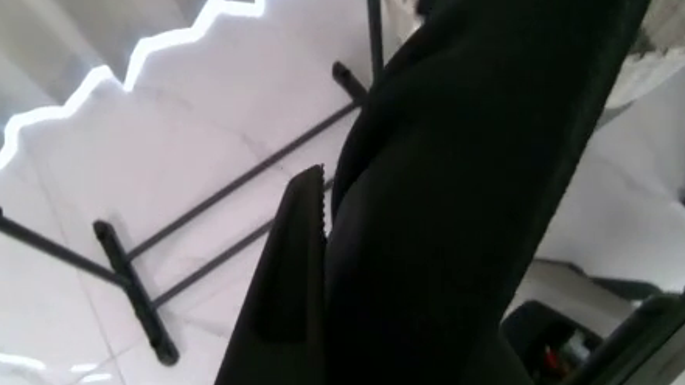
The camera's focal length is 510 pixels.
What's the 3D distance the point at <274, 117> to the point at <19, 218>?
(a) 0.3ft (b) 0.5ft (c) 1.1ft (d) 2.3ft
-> (d)
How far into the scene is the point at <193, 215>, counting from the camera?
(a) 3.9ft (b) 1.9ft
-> (a)
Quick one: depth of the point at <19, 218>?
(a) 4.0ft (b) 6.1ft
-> (a)
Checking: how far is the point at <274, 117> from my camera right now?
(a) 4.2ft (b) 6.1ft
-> (a)
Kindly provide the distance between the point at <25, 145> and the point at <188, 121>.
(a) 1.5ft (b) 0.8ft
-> (a)
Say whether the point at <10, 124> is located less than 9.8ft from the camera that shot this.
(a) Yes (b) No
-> (a)
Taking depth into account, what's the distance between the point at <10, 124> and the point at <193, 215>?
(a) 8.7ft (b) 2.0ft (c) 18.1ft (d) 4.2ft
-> (b)
